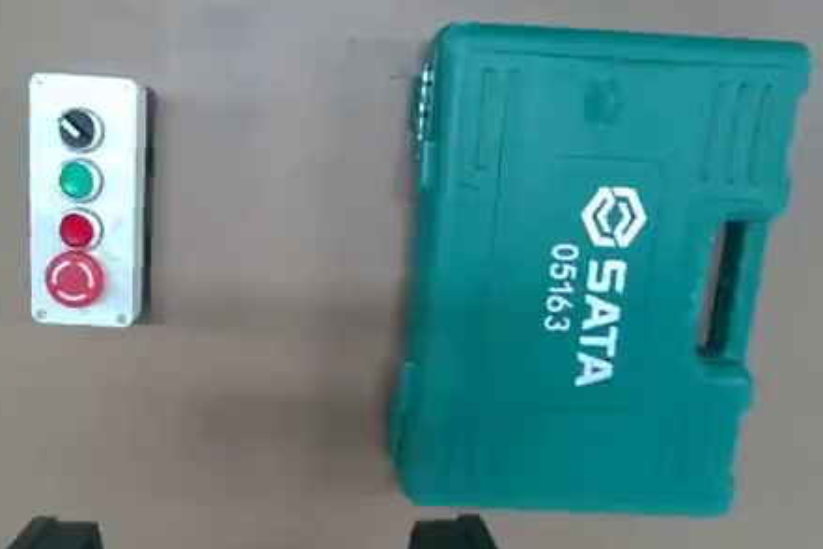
A grasp on the red emergency stop button at (73, 277) requires a jaw opening of about 4 cm.
The real-world distance between the green button at (79, 176) and the red emergency stop button at (73, 277) is approximately 7 cm.
The distance between the lens and the green button at (79, 176) is 48 cm.
